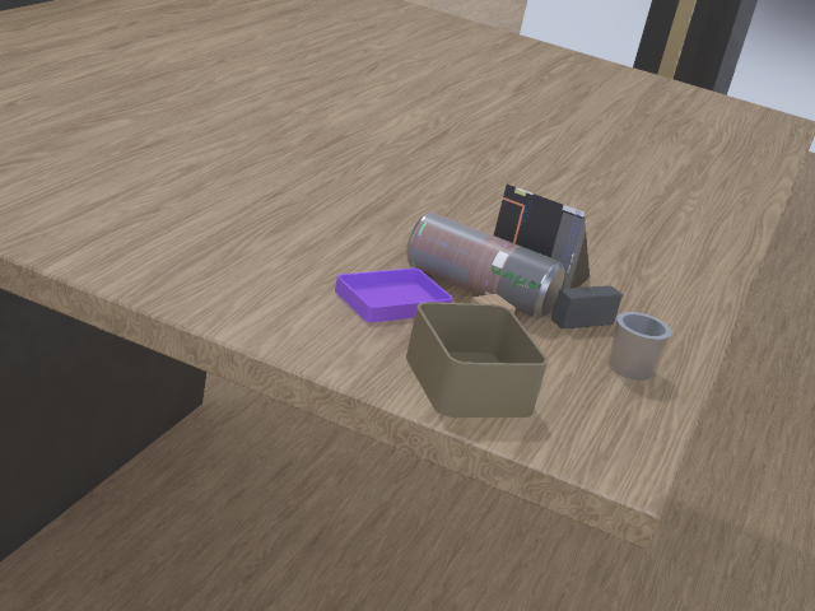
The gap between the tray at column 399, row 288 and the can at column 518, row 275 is 9 mm.
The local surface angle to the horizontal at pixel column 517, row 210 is 90°.
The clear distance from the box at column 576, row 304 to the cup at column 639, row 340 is 48 mm.
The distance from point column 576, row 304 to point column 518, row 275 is 56 mm.
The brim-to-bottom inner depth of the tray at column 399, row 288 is 12 mm.
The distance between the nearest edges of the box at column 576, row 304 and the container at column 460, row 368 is 96 mm.
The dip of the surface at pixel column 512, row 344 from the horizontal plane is 90°.
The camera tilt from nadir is 64°.
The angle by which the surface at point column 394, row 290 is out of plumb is 90°.
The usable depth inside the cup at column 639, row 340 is 37 mm.
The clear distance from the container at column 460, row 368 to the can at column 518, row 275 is 75 mm.
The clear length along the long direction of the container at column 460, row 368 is 88 mm.
